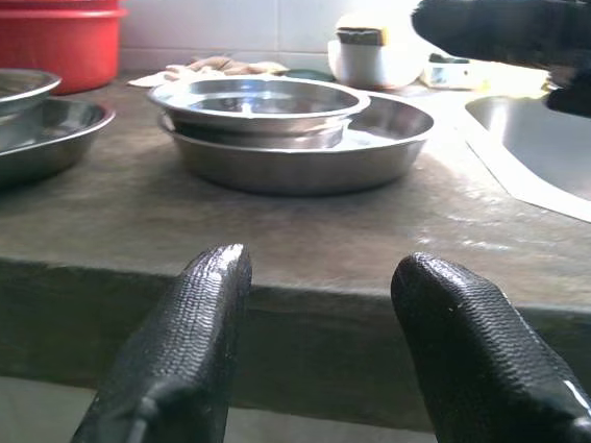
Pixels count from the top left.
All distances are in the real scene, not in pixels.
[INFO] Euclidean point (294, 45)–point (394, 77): 19 centimeters.
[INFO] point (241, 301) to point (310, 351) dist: 10 centimeters.
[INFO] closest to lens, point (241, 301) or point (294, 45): Point (241, 301).
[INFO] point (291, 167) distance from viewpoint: 22 centimeters.
